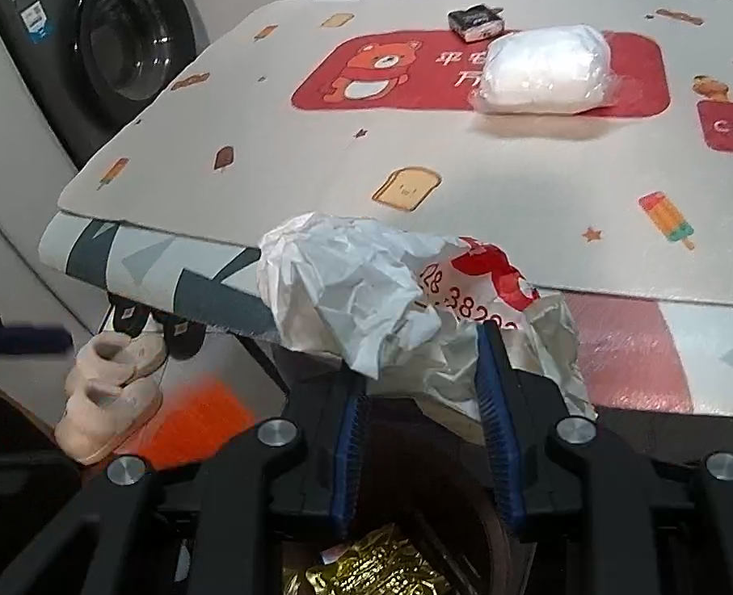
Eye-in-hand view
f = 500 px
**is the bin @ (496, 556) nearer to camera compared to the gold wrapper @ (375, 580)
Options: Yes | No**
Yes

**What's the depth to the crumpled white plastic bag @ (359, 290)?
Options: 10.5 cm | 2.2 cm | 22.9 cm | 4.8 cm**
10.5 cm

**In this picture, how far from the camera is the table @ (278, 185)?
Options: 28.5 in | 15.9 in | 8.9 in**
15.9 in

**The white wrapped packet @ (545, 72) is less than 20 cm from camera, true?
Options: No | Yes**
No

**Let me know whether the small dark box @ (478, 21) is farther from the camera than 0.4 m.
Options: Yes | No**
Yes

